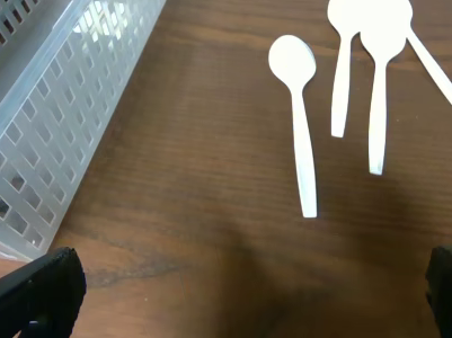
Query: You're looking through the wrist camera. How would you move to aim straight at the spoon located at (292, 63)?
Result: That's 3.4 cm to the right and 0.6 cm up.
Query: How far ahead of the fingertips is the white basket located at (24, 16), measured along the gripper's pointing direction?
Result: I'd say 25.1 cm.
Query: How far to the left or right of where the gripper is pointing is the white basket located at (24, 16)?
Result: Approximately 19.1 cm to the left.
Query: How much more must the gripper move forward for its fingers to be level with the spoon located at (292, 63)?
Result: About 22.4 cm, forward only.
